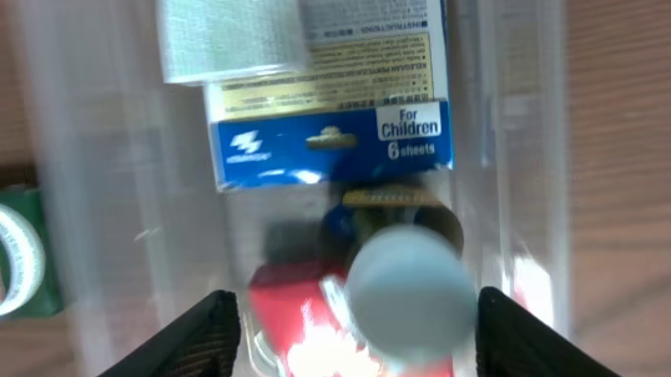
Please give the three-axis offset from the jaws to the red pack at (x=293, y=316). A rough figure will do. 0.02 m left, 0.06 m down, 0.05 m forward
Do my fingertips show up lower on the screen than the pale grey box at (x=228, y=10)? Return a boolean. True
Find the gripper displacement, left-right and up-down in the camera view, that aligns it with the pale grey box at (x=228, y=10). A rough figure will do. 0.04 m left, 0.06 m up
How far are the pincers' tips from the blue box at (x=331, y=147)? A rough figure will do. 0.08 m
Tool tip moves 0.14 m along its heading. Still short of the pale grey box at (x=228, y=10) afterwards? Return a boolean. False
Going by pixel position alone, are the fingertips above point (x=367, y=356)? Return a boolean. True
